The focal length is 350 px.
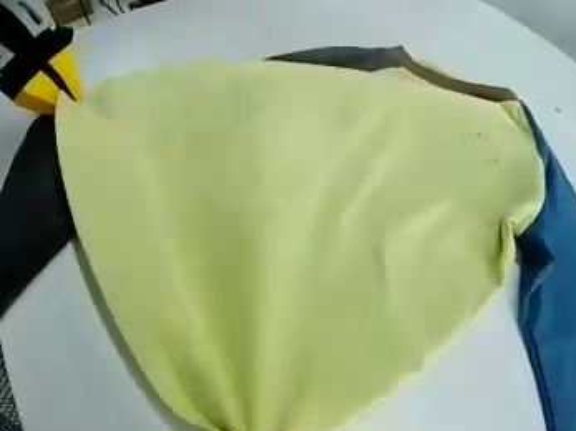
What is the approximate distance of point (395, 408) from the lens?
126mm

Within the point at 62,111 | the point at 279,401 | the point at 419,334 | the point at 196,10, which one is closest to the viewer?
the point at 279,401

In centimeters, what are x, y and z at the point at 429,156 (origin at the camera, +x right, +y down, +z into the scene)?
(9.3, -4.1, 21.8)

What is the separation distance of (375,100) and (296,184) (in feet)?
0.368

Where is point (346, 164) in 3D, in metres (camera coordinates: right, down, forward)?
(0.034, -0.030, 0.200)

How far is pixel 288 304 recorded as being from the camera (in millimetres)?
142

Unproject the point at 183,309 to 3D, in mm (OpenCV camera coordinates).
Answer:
(-43, 38, 135)

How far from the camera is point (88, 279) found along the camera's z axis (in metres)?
0.150

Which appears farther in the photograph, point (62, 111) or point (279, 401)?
point (62, 111)

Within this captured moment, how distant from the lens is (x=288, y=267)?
0.152 m

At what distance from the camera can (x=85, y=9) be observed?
2.583 meters

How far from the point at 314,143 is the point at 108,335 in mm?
154

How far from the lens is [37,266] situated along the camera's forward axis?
0.149 metres

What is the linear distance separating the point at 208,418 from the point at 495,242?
181 mm

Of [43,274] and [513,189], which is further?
[513,189]

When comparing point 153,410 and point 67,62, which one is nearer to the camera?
point 153,410

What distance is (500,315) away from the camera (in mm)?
157

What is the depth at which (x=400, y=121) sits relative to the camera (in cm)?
23.4

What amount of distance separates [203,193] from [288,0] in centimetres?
41.7

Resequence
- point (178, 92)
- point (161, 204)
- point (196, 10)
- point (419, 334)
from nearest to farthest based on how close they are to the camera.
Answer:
point (419, 334), point (161, 204), point (178, 92), point (196, 10)

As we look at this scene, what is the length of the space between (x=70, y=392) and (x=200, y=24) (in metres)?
0.403

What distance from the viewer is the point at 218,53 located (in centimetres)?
30.9

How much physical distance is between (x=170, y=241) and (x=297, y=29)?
31.7 cm
